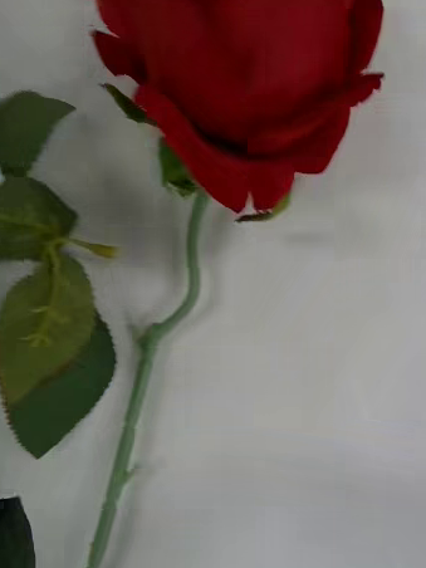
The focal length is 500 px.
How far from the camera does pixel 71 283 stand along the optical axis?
0.18 metres

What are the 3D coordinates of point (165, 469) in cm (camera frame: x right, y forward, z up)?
(-2.1, 21.8, -8.1)

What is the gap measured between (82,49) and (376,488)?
21.3 centimetres

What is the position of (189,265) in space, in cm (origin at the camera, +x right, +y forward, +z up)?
(-0.9, 19.6, 0.7)

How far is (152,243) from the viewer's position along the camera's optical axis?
0.647 feet

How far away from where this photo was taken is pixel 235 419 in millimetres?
209

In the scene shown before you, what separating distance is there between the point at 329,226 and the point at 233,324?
0.06 m

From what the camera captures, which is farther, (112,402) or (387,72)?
(112,402)

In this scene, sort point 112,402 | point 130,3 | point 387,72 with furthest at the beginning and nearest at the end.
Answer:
point 112,402, point 387,72, point 130,3

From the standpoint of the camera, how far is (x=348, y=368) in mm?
199

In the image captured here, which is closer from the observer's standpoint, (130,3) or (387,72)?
(130,3)

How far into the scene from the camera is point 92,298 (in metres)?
0.18

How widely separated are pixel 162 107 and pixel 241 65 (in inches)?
0.93

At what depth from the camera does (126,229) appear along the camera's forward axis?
197 millimetres

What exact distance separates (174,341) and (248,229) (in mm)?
55

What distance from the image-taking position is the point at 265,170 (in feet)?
0.47

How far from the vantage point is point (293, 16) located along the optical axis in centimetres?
12.6

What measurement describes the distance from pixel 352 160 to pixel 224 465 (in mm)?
137

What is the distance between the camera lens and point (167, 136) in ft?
0.43

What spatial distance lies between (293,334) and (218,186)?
8.3cm

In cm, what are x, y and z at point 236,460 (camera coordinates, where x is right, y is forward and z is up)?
(1.0, 21.3, -7.6)

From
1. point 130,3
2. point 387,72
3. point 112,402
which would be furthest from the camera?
point 112,402
